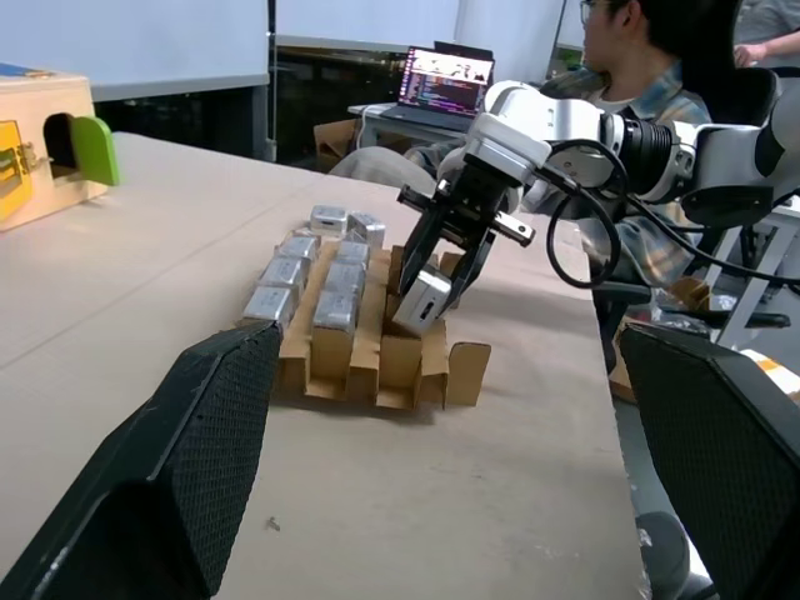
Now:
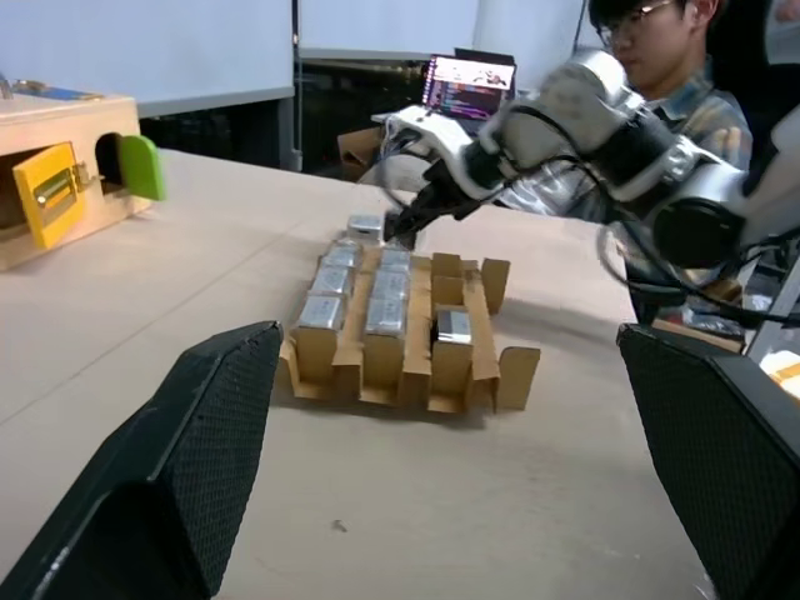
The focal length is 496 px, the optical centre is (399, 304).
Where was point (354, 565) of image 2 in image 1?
[285, 566]
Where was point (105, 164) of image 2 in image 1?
[55, 146]
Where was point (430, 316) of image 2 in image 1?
[383, 310]
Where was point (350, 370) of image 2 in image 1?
[296, 363]
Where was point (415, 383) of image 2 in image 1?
[362, 377]
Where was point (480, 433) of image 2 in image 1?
[428, 429]
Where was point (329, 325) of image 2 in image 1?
[276, 317]
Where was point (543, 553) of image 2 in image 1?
[483, 552]
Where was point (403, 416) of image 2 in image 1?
[351, 412]
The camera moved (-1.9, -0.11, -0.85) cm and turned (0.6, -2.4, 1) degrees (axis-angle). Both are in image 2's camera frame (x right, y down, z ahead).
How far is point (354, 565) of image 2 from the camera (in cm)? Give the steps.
Same point in image 1: (285, 566)
Lens distortion: small
With the camera's turn undone = (285, 566) rotated by (-0.6, 2.4, -1) degrees = (311, 572)
Disparity in x = 311 - 354 = -43 px
Pixels from centre = 311 - 399 = -88 px
Depth = (focal length * move right - pixels from centre * move ahead) / disparity = (496 * (-1.9) - (-88) * (-0.85)) / (-43) = (-942.4 - 74.8) / (-43) = -1017.2 / (-43) = 23.7 cm
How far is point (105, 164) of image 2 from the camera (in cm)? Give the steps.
Same point in image 1: (55, 146)
Lens distortion: small
With the camera's turn undone = (55, 146) rotated by (-0.6, 2.4, -1) degrees = (83, 162)
Disparity in x = 83 - 105 = -22 px
Pixels from centre = 83 - 399 = -316 px
Depth = (focal length * move right - pixels from centre * move ahead) / disparity = (496 * (-1.9) - (-316) * (-0.85)) / (-22) = (-942.4 - 268.6) / (-22) = -1211 / (-22) = 55.0 cm
